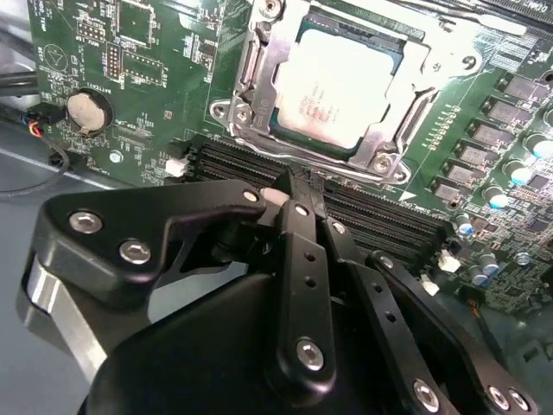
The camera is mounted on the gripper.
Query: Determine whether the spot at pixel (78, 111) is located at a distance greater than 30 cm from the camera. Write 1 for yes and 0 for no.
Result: 0
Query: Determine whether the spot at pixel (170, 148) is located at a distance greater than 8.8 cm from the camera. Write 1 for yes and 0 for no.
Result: 1
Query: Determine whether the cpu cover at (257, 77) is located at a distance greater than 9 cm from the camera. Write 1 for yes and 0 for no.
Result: 1
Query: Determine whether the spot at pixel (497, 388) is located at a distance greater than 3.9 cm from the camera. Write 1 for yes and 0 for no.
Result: 1
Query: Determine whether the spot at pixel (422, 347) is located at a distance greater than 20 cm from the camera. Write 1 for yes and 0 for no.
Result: 0
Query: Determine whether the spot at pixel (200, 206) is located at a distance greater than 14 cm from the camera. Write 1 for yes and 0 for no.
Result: 0
